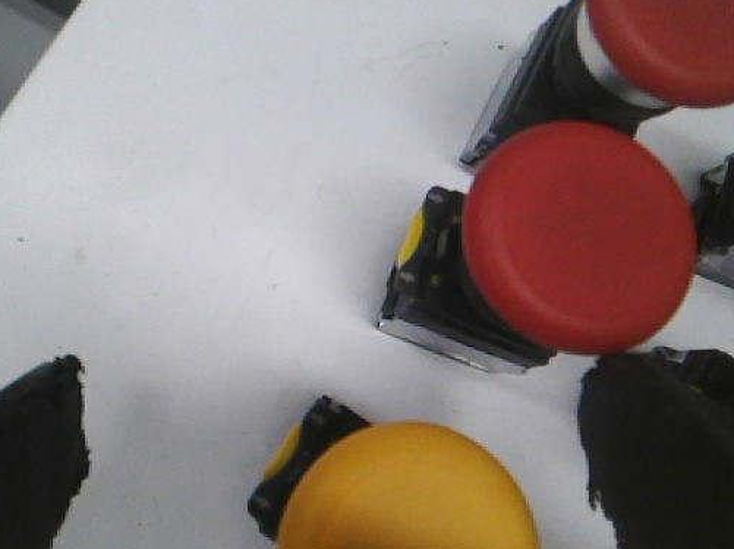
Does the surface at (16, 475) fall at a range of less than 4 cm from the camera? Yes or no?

no

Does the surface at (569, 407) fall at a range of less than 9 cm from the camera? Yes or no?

no

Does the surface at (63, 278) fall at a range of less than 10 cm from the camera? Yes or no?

no

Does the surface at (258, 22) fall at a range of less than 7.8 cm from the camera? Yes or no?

no

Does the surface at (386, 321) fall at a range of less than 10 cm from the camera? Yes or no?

no

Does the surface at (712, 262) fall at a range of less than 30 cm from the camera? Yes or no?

yes

